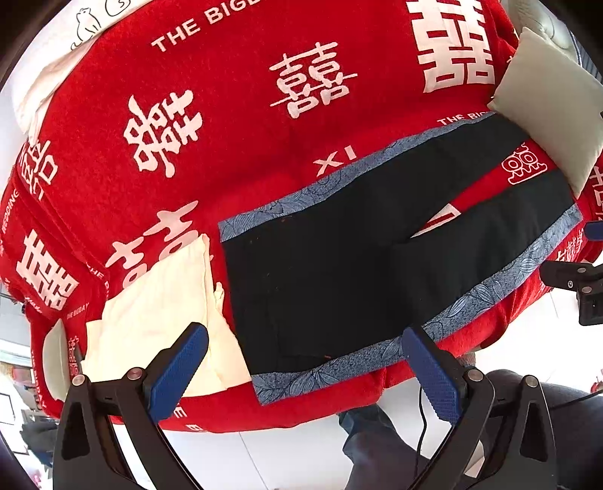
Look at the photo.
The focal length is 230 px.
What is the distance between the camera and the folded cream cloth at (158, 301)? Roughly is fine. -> 48 cm from the camera.
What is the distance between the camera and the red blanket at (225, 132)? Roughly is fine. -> 43 cm from the camera.
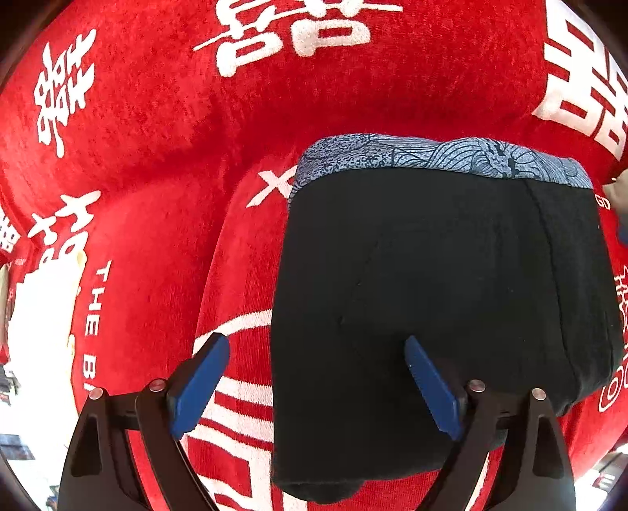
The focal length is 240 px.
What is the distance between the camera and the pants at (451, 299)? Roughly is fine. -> 11 cm from the camera.
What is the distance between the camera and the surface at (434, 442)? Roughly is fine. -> 8 cm from the camera.
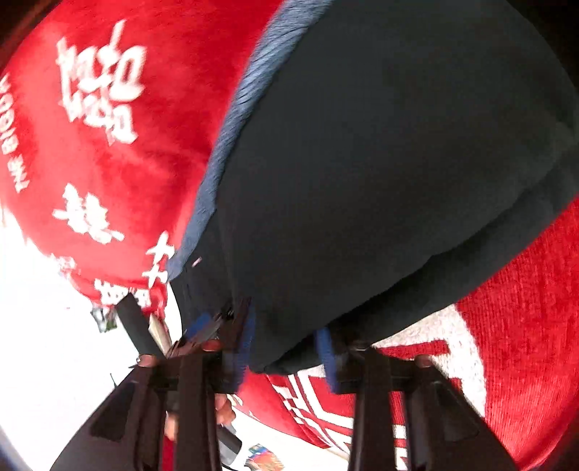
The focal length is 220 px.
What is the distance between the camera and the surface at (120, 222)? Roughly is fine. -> 40 cm from the camera.
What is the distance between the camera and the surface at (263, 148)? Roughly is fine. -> 14 cm from the camera.
